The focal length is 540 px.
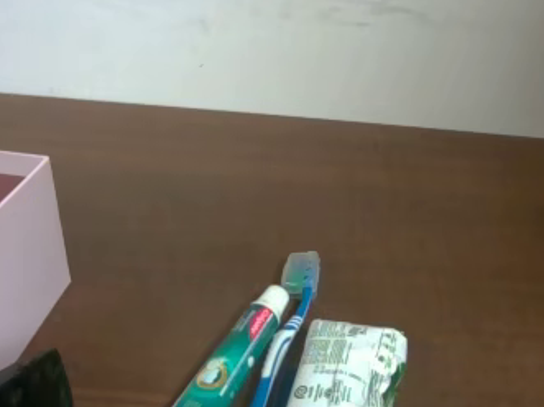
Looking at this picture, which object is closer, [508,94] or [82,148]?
[82,148]

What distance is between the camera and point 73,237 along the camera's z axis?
40.8 centimetres

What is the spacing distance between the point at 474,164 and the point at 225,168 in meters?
0.26

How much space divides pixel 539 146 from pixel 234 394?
0.50m

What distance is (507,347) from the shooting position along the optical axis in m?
0.33

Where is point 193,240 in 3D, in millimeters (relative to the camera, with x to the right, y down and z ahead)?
(-58, 28, 413)

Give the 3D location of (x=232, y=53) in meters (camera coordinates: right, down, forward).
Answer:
(-0.042, -0.166, 0.587)

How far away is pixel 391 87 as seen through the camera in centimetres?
60.0

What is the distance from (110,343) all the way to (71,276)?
0.230ft

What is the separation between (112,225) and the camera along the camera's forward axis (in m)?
0.42

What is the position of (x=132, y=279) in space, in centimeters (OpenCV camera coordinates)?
(-9.3, 5.1, 37.2)

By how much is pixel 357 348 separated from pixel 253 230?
0.549 feet

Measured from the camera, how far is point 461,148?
58.3 cm

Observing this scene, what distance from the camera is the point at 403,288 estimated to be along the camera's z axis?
37.8 cm

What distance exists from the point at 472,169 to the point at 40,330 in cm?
42.0

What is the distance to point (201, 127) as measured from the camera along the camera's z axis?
0.58m

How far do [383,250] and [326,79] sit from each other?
0.26 m

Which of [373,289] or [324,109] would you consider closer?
[373,289]

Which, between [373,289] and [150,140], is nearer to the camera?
[373,289]

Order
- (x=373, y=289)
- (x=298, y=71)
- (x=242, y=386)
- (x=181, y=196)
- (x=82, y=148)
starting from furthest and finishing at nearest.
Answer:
1. (x=298, y=71)
2. (x=82, y=148)
3. (x=181, y=196)
4. (x=373, y=289)
5. (x=242, y=386)

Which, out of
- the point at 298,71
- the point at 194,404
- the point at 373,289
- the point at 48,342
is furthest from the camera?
the point at 298,71

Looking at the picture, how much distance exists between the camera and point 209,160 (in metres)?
0.52

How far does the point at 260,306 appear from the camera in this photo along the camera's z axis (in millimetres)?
328
